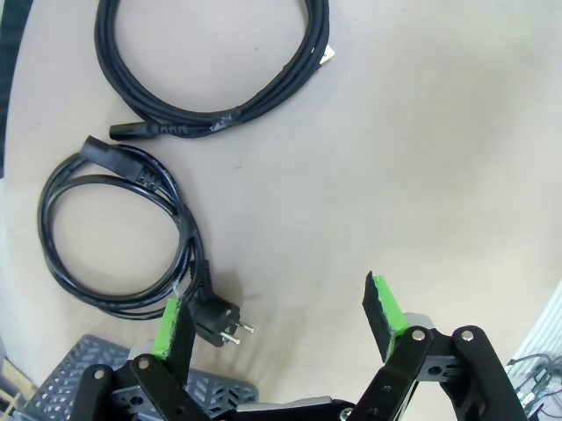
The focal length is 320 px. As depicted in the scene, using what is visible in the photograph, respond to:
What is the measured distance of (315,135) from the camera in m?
0.21

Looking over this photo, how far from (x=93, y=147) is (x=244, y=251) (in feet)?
0.44

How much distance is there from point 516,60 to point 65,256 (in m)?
0.43

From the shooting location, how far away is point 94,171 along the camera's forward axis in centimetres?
21.8

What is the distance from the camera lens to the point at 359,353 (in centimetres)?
27.9

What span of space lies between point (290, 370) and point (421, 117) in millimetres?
253

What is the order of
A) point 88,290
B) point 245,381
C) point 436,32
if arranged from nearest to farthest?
point 436,32 → point 88,290 → point 245,381

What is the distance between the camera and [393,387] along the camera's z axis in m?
0.07

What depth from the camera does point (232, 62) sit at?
197mm

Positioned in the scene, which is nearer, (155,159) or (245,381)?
(155,159)

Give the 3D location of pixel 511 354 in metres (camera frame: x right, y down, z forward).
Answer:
(0.286, 0.174, 0.296)

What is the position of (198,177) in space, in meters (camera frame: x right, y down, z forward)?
(-0.060, -0.027, 0.223)

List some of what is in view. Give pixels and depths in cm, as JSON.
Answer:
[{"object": "plug coil", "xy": [186, 250], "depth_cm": 22.5}]

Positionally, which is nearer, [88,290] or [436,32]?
[436,32]

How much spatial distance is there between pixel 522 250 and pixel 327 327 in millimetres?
207

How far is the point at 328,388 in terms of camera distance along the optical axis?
296 mm

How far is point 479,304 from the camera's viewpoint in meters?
0.27

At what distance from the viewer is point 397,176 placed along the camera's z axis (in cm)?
22.4
